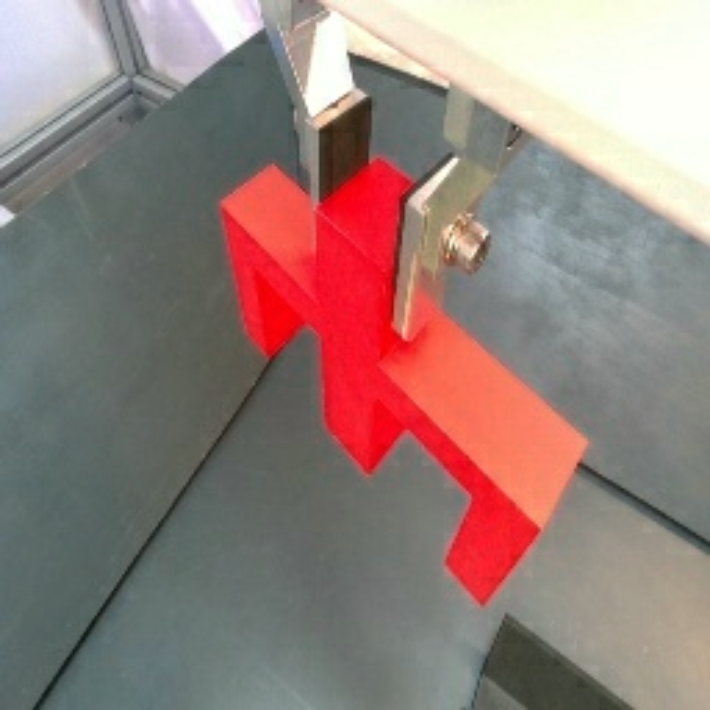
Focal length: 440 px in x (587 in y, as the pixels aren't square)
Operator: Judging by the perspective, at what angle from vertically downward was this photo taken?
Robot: 38 deg
